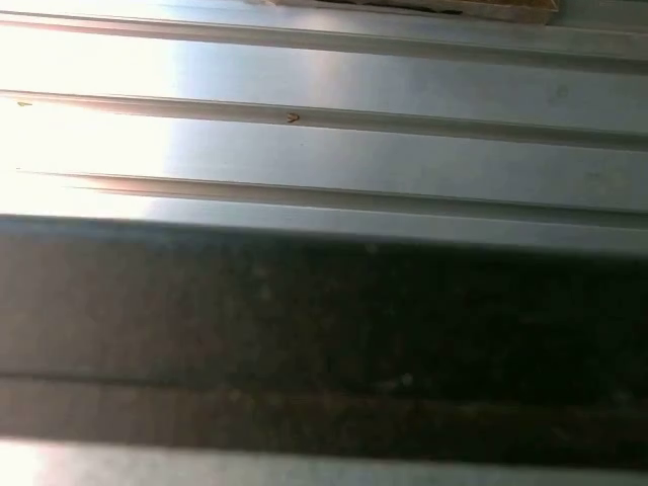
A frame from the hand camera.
Measured in 3D, the distance from the point at (311, 140) to the point at (477, 26) is 10.3 cm.
Going straight from the point at (61, 16) to the point at (427, 109) covers 19.1 cm.
The point at (477, 26) is at a depth of 20.2 cm.
The point at (346, 141) appears at a camera distance of 20.0 cm.
